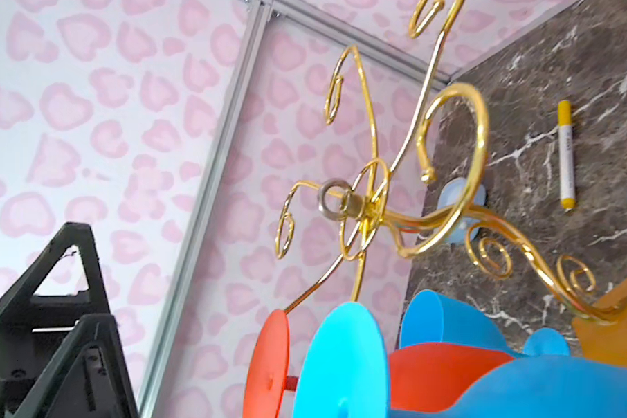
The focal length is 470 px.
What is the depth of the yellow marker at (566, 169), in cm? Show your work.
Real size: about 14.0 cm
Edge pixels: (563, 100), (568, 209)
Size in pixels = sqrt((568 - 563)^2 + (209 - 100)^2) = 109 px
Distance from the camera = focal length * real size / size in pixels = 470 * 14.0 / 109 = 60.4 cm
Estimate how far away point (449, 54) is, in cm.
91.0
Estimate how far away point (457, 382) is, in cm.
28.3
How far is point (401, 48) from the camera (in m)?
0.940
